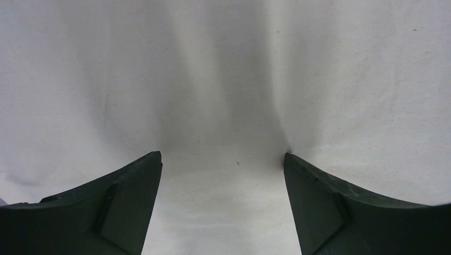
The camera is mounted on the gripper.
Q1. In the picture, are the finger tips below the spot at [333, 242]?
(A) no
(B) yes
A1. (A)

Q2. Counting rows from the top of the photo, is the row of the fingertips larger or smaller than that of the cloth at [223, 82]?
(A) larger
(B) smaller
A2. (A)

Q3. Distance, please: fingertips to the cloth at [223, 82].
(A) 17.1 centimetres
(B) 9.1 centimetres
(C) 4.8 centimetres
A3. (C)

